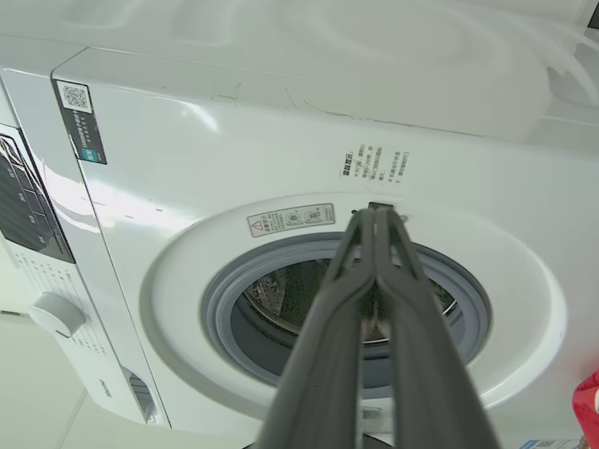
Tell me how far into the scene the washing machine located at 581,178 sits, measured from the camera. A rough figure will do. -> Roughly 276 mm
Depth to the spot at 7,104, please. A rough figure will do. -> Roughly 311 mm
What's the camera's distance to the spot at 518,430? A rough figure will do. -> Roughly 596 mm
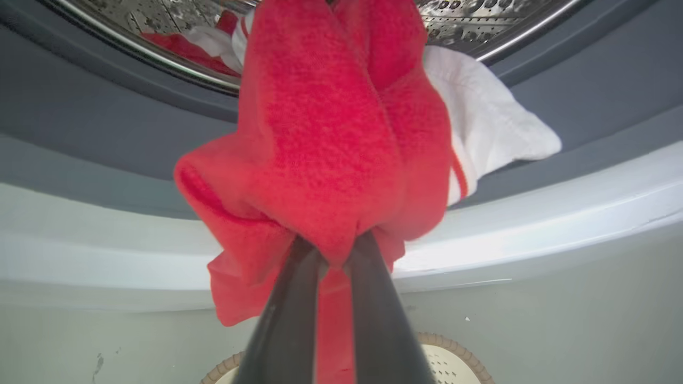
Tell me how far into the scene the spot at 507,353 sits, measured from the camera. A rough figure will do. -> Roughly 403 mm
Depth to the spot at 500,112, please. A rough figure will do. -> Roughly 124 mm
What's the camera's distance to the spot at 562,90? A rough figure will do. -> Roughly 134 mm
